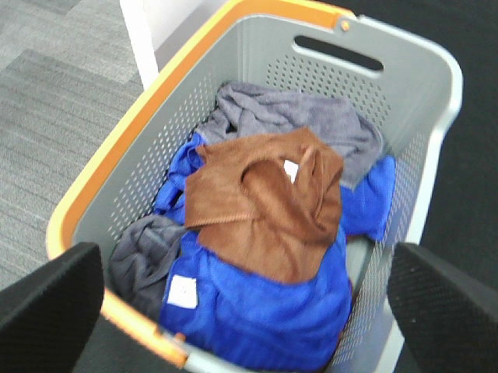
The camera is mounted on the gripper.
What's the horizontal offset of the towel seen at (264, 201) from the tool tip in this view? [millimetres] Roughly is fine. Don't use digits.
twenty-one millimetres to the right

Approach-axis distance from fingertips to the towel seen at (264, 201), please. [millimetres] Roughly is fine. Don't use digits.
two hundred forty-one millimetres

